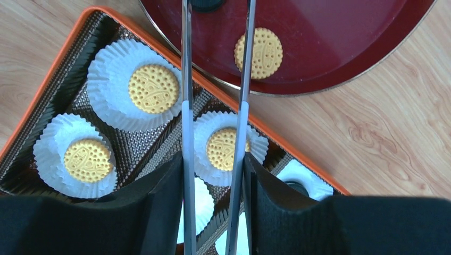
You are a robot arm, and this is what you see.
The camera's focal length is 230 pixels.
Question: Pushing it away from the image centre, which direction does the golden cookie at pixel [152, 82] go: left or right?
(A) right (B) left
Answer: (B) left

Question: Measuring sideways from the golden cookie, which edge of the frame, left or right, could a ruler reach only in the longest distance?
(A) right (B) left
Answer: (A) right

